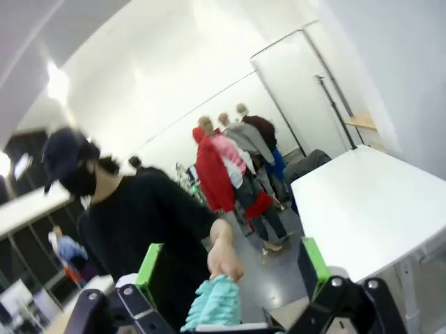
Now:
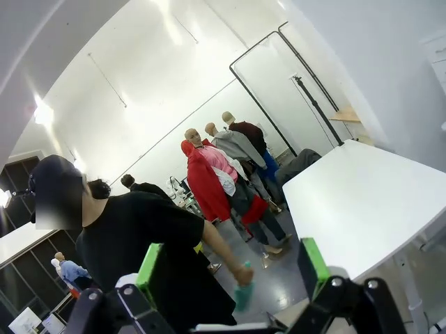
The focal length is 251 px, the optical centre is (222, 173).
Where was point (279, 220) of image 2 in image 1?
[282, 218]
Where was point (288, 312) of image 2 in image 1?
[285, 310]
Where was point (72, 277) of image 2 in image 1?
[69, 255]
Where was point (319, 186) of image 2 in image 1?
[329, 186]
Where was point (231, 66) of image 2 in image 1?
[251, 59]
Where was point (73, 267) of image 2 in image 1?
[70, 245]
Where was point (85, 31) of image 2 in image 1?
[109, 8]
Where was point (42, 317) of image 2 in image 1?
[34, 292]
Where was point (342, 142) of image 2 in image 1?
[355, 147]
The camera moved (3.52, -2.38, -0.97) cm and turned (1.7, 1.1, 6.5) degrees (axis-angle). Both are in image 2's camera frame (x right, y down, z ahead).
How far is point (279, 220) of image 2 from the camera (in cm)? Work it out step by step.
In image 1: (282, 218)
Lens distortion: small
Without the rotation = (282, 218) rotated by (-1.7, -1.1, -6.5) degrees = (282, 219)
Shift in x = 282 - 279 = 3 px, too small to triangulate
Estimated depth ~ 322.3 cm
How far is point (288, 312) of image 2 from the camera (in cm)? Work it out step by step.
In image 1: (285, 310)
Lens distortion: too large to triangulate
Estimated depth ~ 166.8 cm
